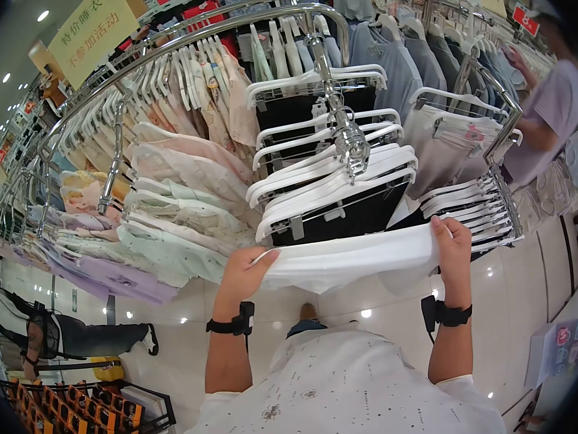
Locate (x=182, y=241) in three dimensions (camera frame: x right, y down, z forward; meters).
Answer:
(-0.251, 0.059, 0.485)

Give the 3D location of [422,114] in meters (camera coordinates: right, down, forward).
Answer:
(0.358, -0.268, 0.468)

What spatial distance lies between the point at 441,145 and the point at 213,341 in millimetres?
663

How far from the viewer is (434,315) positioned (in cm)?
32.3

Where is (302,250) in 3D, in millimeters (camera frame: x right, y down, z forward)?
(22, 56, 367)

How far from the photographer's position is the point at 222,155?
0.62 metres

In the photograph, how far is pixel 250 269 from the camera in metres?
0.37

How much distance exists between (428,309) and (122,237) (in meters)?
0.77

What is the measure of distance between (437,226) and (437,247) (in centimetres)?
3.6

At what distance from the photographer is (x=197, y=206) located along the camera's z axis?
520 mm

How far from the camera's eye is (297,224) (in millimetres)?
400

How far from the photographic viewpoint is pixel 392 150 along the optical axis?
41.1cm

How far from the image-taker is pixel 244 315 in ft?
1.35

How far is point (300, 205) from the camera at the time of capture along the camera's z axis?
38.3 cm

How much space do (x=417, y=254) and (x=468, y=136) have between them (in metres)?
0.46

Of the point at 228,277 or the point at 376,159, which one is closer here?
the point at 228,277

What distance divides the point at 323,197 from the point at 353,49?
730 mm

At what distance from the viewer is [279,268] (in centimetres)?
37.8

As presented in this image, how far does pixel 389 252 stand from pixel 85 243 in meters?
0.90
